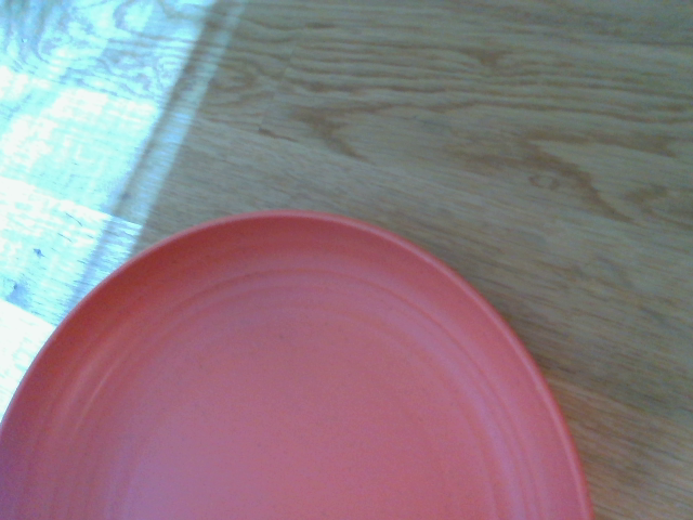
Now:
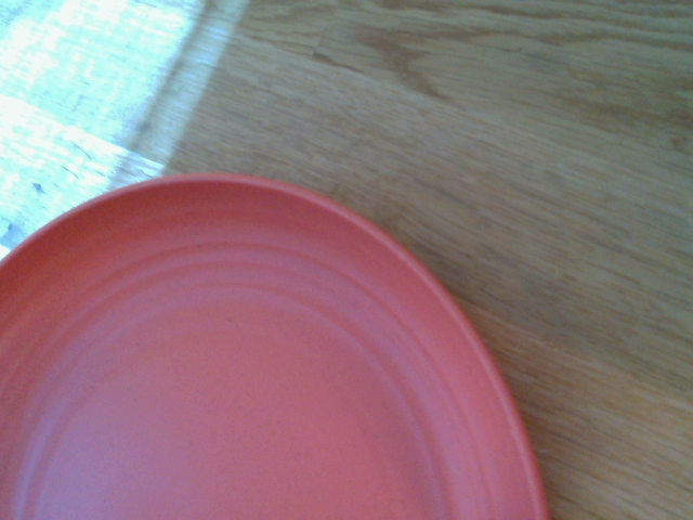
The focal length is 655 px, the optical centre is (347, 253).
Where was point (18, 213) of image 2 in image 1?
[22, 275]
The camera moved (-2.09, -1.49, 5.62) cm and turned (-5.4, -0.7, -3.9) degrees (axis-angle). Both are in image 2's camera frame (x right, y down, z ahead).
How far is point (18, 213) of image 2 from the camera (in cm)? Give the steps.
In image 1: (22, 275)
Lens distortion: small
Corrected for the turn = (22, 275) rotated by (5.4, 0.7, 3.9) degrees = (32, 191)
Disparity in y = 191 - 213 = -22 px
Pixels from centre = 191 - 253 = -62 px
Depth = (focal length × move down - pixels from centre × move ahead) / disparity = (655 × (-1.49) - (-62) × 5.62) / (-22) = (-975.95 - (-348.44)) / (-22) = -627.51 / (-22) = 28.5 cm
